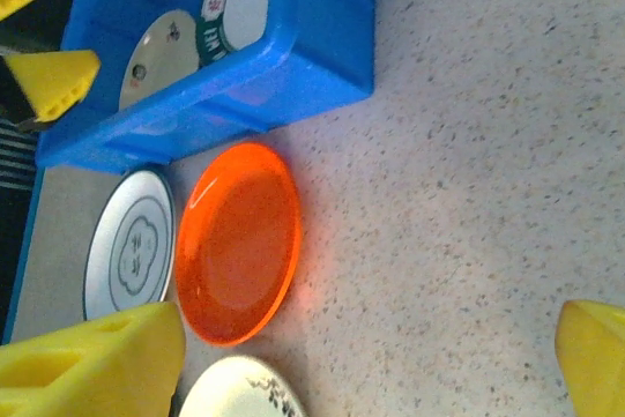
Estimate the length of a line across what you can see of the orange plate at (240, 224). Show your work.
Physical size ≈ 14.6 cm
Opposite edges: (220, 344), (256, 144)
Size in the image = √((256 - 220)² + (344 - 144)²) = 203 px
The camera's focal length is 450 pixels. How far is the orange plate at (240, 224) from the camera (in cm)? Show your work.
Depth = focal length × physical size / size in the image = 450 × 14.6 / 203 = 32.4 cm
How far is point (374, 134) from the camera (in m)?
0.297
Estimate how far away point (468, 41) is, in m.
0.269
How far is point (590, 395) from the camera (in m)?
0.081
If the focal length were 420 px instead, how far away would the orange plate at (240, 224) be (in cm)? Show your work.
Depth = focal length × physical size / size in the image = 420 × 14.6 / 203 = 30.2 cm
